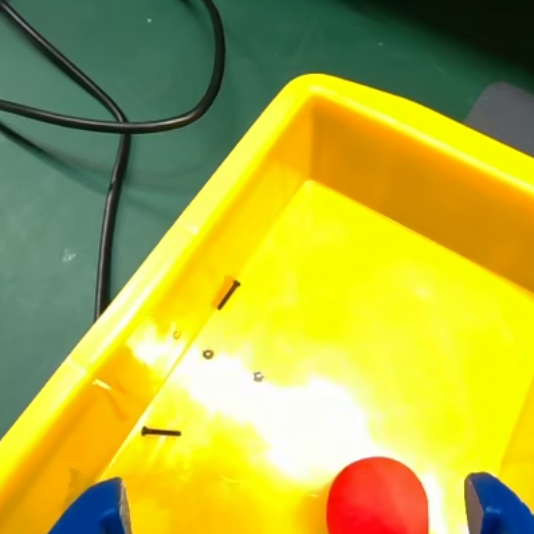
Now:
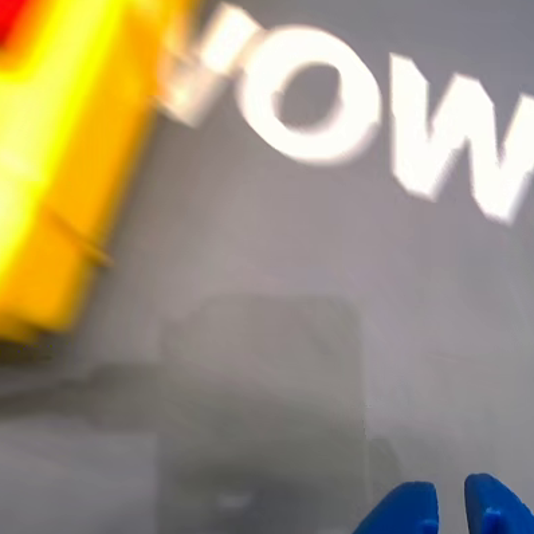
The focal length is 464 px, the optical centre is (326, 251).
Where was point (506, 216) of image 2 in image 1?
out of view
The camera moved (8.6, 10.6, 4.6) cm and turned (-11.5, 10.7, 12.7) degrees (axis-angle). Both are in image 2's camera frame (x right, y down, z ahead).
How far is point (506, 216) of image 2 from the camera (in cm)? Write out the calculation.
Same point in image 1: out of view, so can't triangulate
Depth ≈ 16.6 cm
